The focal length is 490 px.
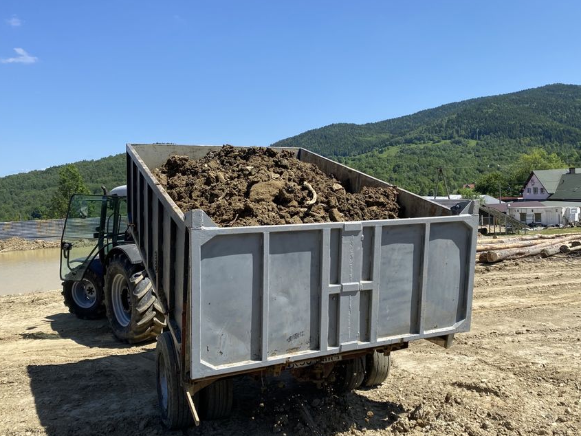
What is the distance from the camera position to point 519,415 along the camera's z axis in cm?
436

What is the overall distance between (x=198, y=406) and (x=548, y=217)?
153 feet

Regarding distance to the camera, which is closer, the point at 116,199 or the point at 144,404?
the point at 144,404

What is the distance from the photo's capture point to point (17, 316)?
934 cm

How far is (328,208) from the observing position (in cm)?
460

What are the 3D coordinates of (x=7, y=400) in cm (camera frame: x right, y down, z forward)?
(-293, 189, 510)

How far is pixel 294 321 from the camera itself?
3615 mm

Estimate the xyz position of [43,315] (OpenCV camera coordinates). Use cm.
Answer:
(-472, 186, 945)

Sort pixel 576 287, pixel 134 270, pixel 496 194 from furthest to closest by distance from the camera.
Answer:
pixel 496 194 → pixel 576 287 → pixel 134 270

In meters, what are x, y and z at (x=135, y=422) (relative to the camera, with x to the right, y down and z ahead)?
(-1.41, 1.85, 4.44)

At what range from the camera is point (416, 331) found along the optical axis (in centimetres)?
404

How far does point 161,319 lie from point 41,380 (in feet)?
5.14

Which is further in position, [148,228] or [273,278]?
[148,228]

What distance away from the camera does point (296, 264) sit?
11.8ft

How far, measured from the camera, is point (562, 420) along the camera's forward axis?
13.9ft

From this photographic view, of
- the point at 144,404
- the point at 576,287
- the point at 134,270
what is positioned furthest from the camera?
the point at 576,287

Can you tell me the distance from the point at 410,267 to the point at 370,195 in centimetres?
117

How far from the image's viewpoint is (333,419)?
14.2 ft

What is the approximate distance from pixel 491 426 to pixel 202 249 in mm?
2952

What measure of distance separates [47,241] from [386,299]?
93.4ft

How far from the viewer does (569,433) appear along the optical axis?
398cm

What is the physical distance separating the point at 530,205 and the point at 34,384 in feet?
155

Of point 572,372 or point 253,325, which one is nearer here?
point 253,325
